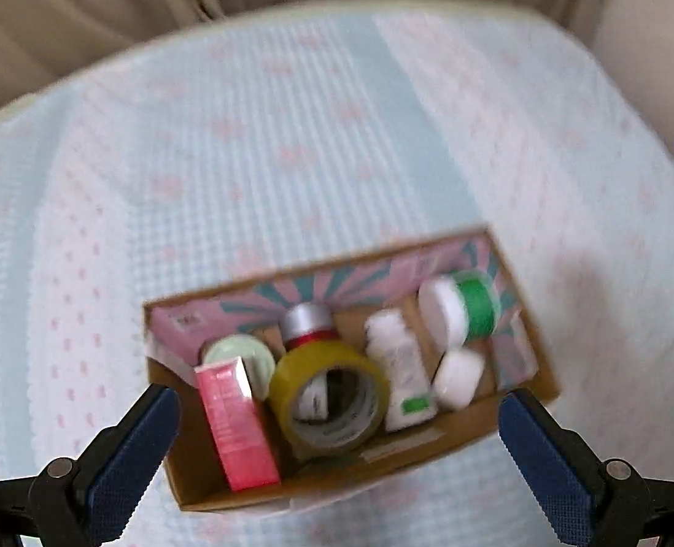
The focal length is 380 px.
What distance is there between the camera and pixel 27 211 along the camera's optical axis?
1.446 ft

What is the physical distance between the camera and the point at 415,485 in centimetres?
32.1

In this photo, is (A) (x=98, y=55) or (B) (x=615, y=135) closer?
(B) (x=615, y=135)

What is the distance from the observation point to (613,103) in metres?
0.543

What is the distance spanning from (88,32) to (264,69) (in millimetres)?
422

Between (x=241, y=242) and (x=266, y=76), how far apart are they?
0.292 m

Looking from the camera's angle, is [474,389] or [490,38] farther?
[490,38]

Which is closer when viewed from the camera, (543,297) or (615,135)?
(543,297)

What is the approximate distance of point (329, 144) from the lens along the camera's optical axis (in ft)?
1.553

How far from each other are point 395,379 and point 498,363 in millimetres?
113

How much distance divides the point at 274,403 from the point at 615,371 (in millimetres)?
400

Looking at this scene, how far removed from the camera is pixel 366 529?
0.304 m

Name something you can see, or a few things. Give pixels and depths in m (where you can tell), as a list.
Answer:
- white case [458, 379]: 0.354 m
- pale green lid [240, 357]
- pink carton [237, 427]: 0.276 m
- open cardboard box [401, 448]: 0.272 m
- yellow tape roll [331, 397]: 0.333 m
- white bottle [398, 370]: 0.332 m

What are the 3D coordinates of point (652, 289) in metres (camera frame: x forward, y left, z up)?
(0.401, -0.453, -0.018)

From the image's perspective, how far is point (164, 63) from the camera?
0.549 m

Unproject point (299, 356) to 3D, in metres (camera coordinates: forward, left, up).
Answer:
(0.316, 0.032, -0.071)

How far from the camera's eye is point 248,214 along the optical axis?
1.423ft

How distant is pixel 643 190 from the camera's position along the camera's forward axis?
1.522 ft
